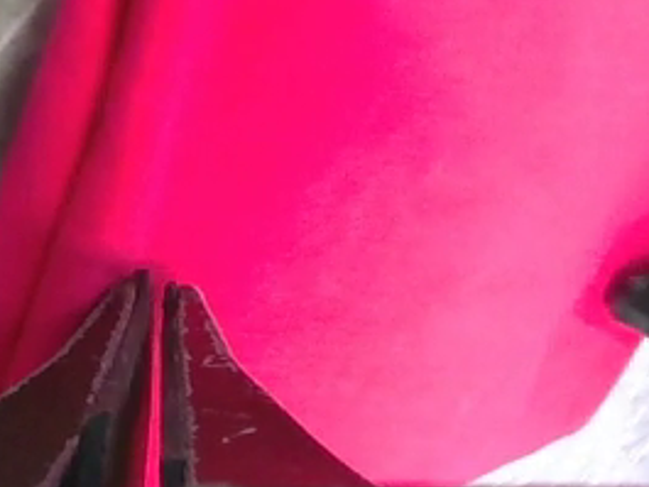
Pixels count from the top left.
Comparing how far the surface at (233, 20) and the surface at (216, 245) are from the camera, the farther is the surface at (216, 245).
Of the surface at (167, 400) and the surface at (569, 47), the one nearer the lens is the surface at (167, 400).
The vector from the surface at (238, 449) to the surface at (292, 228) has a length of 4.0 inches.
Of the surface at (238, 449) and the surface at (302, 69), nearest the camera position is the surface at (238, 449).
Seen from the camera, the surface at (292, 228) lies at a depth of 7.2 inches.
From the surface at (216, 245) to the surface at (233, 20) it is 1.7 inches.
